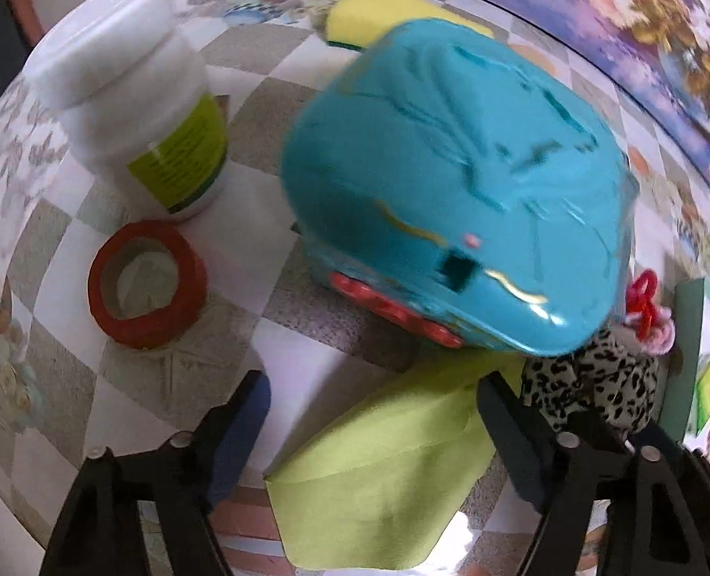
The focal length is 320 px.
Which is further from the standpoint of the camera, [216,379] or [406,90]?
[216,379]

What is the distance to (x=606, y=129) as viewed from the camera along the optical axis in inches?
2.46

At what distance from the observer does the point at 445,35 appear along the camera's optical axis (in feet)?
0.20

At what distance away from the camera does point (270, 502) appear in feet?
0.36

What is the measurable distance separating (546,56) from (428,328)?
29.1 centimetres

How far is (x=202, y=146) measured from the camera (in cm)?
10.1

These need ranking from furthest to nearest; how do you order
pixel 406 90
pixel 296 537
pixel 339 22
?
1. pixel 339 22
2. pixel 296 537
3. pixel 406 90

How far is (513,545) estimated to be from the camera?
0.11m

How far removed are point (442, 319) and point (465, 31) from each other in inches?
3.08

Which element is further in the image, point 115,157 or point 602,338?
point 602,338

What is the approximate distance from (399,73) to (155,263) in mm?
128

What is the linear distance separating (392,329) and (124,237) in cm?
12.6

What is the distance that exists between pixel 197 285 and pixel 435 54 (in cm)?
11.3

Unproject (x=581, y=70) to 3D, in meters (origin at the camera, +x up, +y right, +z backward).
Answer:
(0.218, 0.220, -0.200)

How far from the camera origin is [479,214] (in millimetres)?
51

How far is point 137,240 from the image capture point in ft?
0.39

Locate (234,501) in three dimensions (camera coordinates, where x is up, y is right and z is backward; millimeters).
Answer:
(-92, -53, -108)

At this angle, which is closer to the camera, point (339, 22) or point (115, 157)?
point (115, 157)

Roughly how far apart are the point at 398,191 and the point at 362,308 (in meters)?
0.09

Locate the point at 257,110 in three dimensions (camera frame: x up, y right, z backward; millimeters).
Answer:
(96, -54, -148)

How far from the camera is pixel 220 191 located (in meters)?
0.13

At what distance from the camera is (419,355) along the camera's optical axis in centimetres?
13.0

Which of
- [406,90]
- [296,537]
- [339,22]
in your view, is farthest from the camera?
[339,22]
